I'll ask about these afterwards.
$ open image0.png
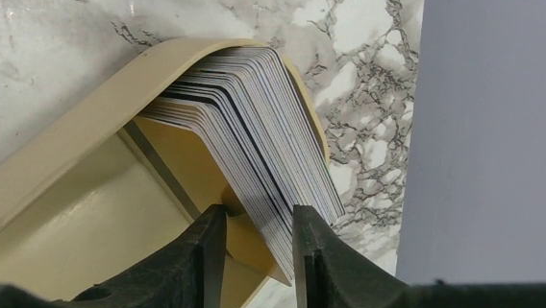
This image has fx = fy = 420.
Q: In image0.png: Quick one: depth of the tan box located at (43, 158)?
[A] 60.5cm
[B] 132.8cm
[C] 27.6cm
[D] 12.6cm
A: [D] 12.6cm
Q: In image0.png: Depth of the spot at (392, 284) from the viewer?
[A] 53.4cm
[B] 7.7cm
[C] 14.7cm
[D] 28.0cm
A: [B] 7.7cm
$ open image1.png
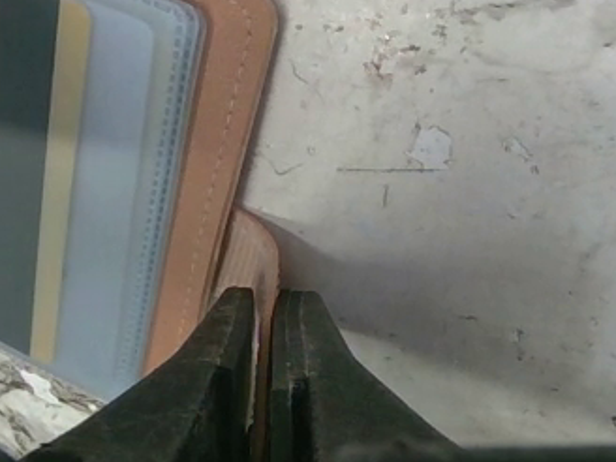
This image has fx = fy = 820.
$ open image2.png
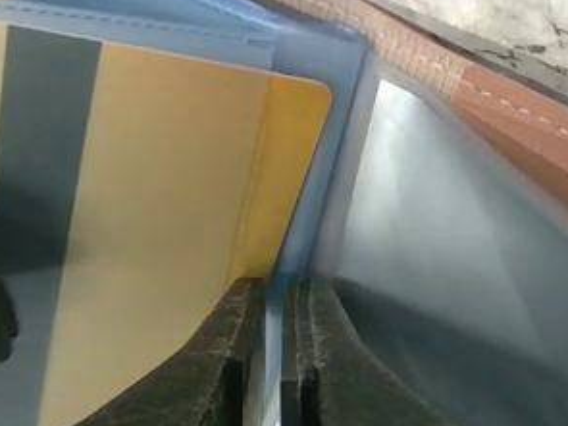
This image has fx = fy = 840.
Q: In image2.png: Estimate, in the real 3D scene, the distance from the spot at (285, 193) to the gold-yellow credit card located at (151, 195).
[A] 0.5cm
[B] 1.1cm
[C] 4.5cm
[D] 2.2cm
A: [D] 2.2cm
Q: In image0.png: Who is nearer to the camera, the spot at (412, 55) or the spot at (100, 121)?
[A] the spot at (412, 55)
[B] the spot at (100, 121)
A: [B] the spot at (100, 121)
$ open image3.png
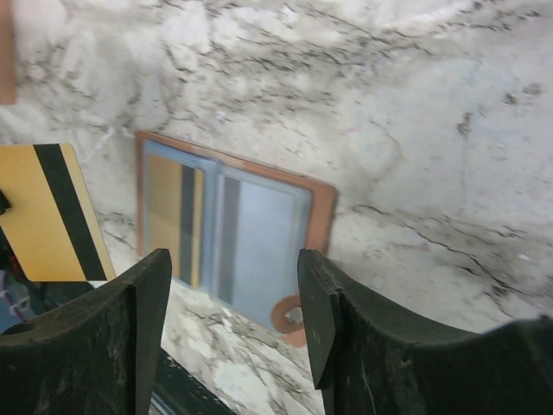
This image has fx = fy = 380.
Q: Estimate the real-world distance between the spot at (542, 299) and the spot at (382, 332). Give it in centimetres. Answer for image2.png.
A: 2.9cm
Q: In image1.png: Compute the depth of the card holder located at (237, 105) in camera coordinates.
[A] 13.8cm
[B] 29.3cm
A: [A] 13.8cm
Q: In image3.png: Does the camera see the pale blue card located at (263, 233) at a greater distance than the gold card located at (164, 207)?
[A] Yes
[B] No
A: [B] No
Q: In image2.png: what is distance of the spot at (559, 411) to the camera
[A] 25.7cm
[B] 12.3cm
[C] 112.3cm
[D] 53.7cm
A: [B] 12.3cm
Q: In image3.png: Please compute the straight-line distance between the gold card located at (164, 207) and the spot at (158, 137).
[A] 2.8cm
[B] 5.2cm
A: [B] 5.2cm
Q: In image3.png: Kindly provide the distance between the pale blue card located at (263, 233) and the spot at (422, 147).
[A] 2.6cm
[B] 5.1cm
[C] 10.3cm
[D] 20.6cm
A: [C] 10.3cm
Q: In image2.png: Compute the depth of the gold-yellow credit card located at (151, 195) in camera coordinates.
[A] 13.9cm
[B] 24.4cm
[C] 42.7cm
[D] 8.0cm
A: [A] 13.9cm
